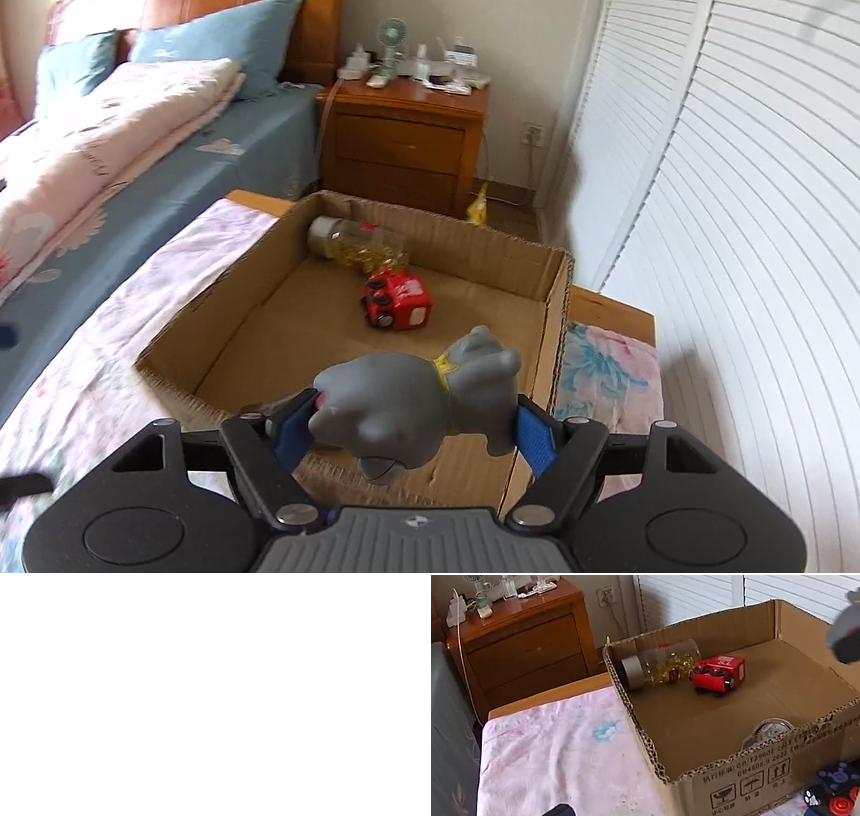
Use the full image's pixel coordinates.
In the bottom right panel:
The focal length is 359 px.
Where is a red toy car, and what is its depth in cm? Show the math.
Position in the image: (719, 674)
Edge pixels: (689, 676), (744, 673)
Size in pixels = √((744 − 689)² + (676 − 673)²) = 55 px
Actual size ≈ 6.5 cm
Distance from the camera = focal length × actual size ÷ size in pixels = 359 × 6.5 ÷ 55 = 42.4 cm
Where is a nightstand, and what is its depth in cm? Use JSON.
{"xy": [525, 640], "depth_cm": 105.1}
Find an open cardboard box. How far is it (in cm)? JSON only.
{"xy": [790, 781], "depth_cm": 28.6}
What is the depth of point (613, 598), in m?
1.563
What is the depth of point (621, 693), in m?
0.331
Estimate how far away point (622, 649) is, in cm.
42.4
